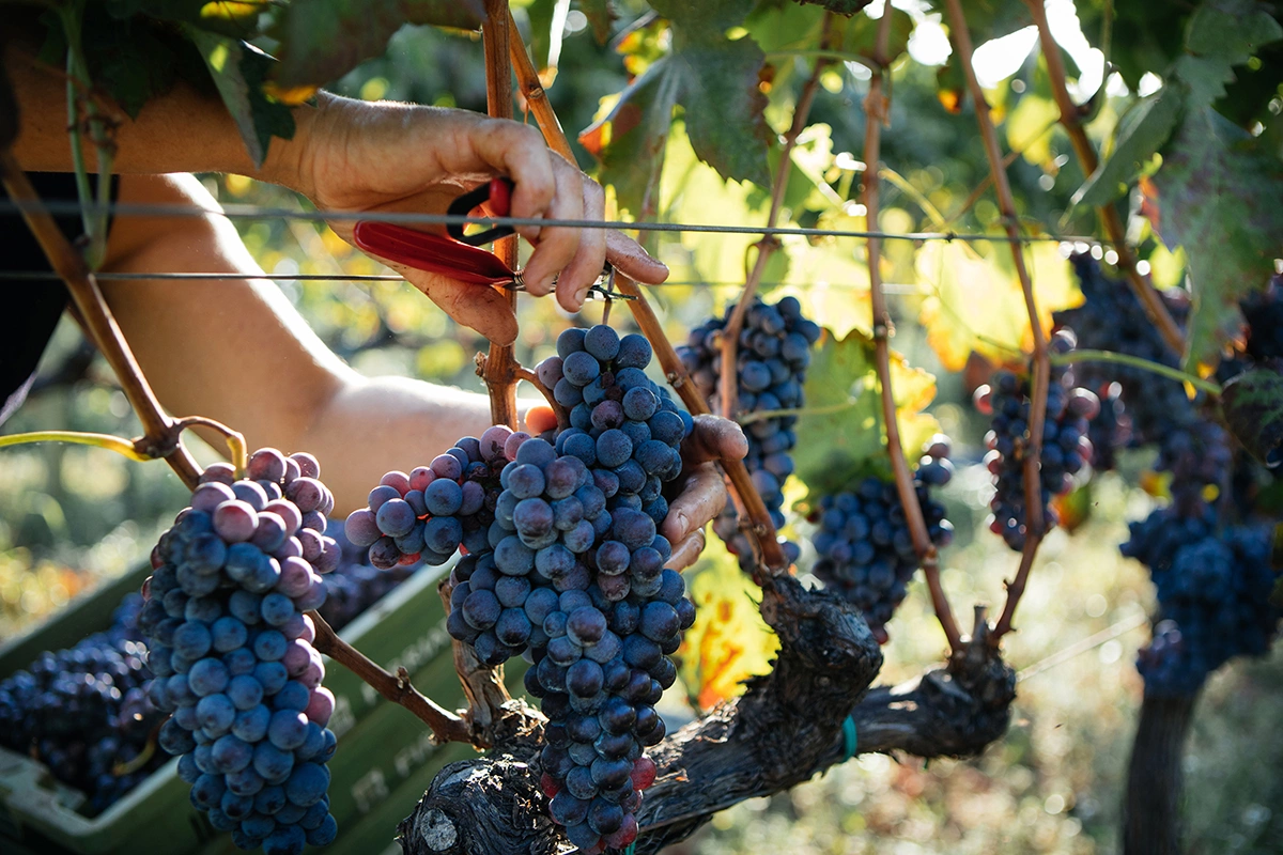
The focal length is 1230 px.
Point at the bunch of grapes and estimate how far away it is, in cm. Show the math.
Pixel: (757, 392)
Opposite edges: (750, 564), (757, 297)
Size in the image = √((757 − 750)² + (564 − 297)²) = 267 px
True size ≈ 18.3 cm
Depth = focal length × true size ÷ size in the image = 1230 × 18.3 ÷ 267 = 84.3 cm
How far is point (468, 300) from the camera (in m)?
0.64
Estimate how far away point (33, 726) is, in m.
1.02
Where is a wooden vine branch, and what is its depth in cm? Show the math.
Pixel: (883, 345)
Opposite edges: (883, 12), (949, 648)
Size in the image = √((949 − 883)² + (648 − 12)²) = 639 px
True size ≈ 45.0 cm
Depth = focal length × true size ÷ size in the image = 1230 × 45.0 ÷ 639 = 86.6 cm
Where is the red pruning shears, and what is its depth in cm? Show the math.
Pixel: (458, 245)
Opposite edges: (353, 230), (612, 268)
Size in the image = √((612 − 353)² + (268 − 230)²) = 262 px
True size ≈ 12.7 cm
Depth = focal length × true size ÷ size in the image = 1230 × 12.7 ÷ 262 = 59.6 cm
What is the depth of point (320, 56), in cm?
53.5
